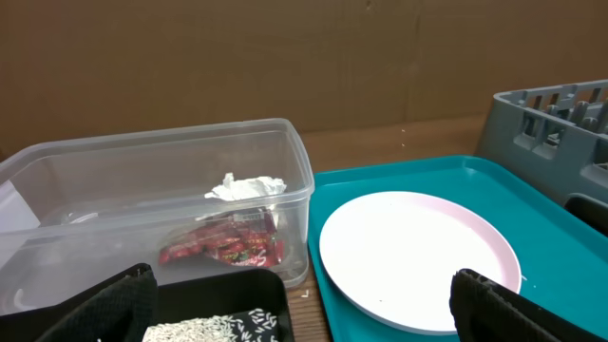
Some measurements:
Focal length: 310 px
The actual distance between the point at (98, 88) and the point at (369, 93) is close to 49.5 cm.
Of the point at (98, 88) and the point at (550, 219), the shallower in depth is the point at (550, 219).
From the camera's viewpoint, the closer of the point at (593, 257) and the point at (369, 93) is the point at (593, 257).
